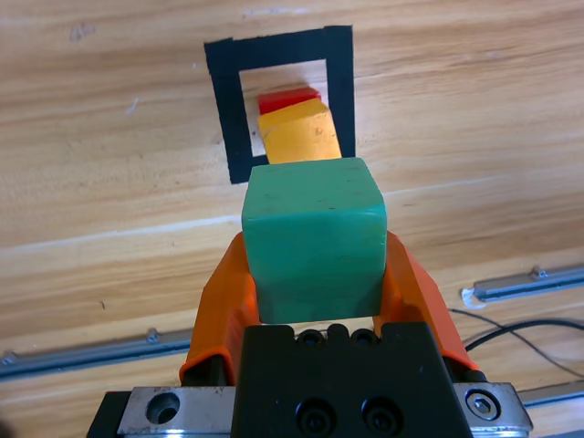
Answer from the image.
estimated width of the green cube at (315, 237) (cm): 4
distance camera to the black tape rectangular block (cm): 26
less depth (the green cube at (315, 237) vs the yellow cube at (301, 137)): green cube
the black tape rectangular block at (224, 109) ↔ the yellow cube at (301, 137) distance (cm): 9
